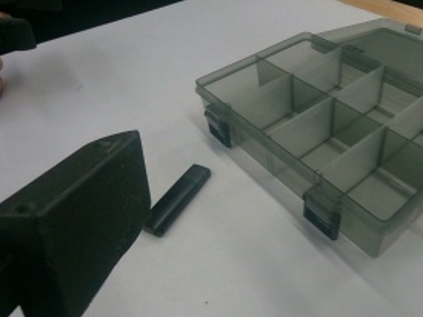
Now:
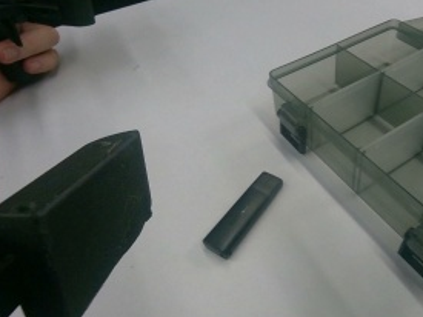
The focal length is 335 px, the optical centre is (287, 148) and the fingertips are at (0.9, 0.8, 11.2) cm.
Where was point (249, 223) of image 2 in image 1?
[180, 206]
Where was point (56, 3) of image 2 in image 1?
out of view
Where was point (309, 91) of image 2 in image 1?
[233, 95]
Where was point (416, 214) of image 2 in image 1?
[310, 180]
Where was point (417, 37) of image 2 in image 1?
[327, 46]
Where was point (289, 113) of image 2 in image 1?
[213, 112]
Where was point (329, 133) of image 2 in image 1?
[246, 126]
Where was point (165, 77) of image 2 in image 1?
[107, 94]
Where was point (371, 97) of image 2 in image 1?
[286, 96]
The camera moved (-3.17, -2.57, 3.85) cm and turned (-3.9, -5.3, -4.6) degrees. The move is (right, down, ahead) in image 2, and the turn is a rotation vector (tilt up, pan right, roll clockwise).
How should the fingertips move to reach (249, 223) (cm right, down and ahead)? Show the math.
Same point in image 1: (180, 206)
Lens distortion: small
Corrected for the turn = (180, 206) rotated by (3.9, 5.3, 4.6) degrees = (211, 174)
Shift in y = 174 - 223 = -49 px
Pixels from centre = 174 - 148 = 26 px
Depth = (focal length × move down - pixels from centre × move ahead) / shift = (335 × (-2.57) - 26 × 3.85) / (-49) = (-860.95 - 100.1) / (-49) = -961.05 / (-49) = 19.6 cm
Right of the camera = (x - centre x) × depth / focal length = (249 - 287) × 19.6 / 335 = -2.2 cm
Down from the camera = (y - centre y) × depth / focal length = (223 - 148) × 19.6 / 335 = 4.4 cm
Offset = (right, down, depth) - fingertips = (-2.2, 4.4, 19.6) - (0.9, 0.8, 11.2) = (-3.1, 3.6, 8.4) cm
Would the fingertips close on that exact spot? no
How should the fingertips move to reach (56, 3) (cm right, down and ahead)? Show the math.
Same point in image 1: out of view, so can't triangulate
Depth ≈ 23.6 cm
Right of the camera ≈ -16.5 cm
Down from the camera ≈ -10.3 cm
Offset = (right, down, depth) - fingertips = (-16.5, -10.3, 23.6) - (0.9, 0.8, 11.2) = (-17.4, -11.1, 12.4) cm
Would the fingertips close on that exact spot? no
